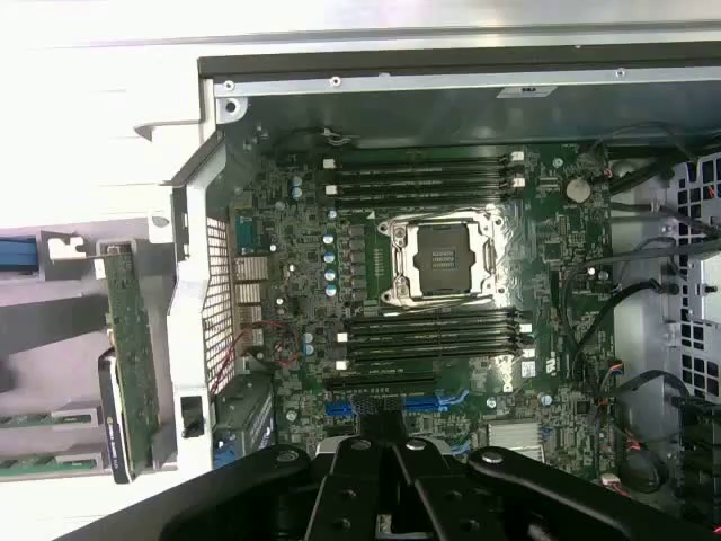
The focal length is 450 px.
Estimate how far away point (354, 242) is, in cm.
35.5
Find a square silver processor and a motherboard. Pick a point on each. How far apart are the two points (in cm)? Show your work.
Square silver processor: at (444, 256), depth ≈ 35.8 cm
Motherboard: at (399, 271), depth ≈ 35.4 cm
Difference across the image ≈ 3.9 cm
Depth difference = 35.8 - 35.4 = 0.4 cm
Total distance = sqrt(difference across the image^2 + depth difference^2) = sqrt(3.9^2 + 0.4^2) = 3.9 cm
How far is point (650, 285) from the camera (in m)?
0.36
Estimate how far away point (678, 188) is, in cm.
36.8
